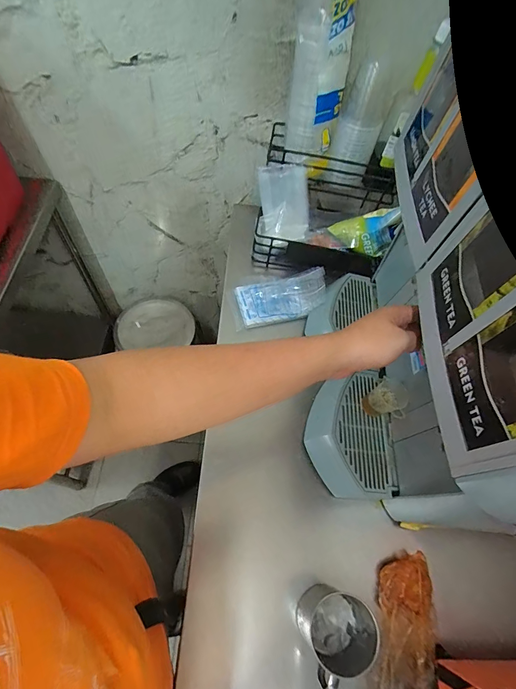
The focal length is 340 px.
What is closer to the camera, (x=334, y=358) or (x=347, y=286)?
(x=334, y=358)

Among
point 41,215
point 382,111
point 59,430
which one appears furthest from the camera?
point 41,215

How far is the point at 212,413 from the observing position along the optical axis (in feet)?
1.184

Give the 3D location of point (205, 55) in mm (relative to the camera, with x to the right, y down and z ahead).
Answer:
(-103, -546, 691)

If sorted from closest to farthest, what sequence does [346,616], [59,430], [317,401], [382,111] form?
1. [59,430]
2. [346,616]
3. [317,401]
4. [382,111]

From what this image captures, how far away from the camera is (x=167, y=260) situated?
116.4 cm

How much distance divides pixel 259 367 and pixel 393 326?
0.516 feet

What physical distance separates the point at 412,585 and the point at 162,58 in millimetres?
1045

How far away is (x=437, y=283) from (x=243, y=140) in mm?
643

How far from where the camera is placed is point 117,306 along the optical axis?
135.9 centimetres

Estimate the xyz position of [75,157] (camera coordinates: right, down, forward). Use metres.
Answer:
(-0.472, -0.470, 0.886)

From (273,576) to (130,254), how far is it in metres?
1.045

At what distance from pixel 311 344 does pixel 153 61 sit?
27.39 inches

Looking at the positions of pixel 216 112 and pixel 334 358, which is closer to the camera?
pixel 334 358

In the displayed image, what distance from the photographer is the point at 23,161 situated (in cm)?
89.4

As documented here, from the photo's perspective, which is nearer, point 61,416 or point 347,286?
point 61,416

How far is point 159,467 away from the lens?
53.17 inches

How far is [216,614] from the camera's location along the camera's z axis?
70.9cm

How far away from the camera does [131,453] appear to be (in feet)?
4.498

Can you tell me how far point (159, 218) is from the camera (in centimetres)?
101.4

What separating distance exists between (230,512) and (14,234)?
2.842ft

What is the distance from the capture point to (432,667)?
45.2 cm

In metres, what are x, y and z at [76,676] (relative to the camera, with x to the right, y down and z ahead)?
(-0.120, 0.220, 0.198)
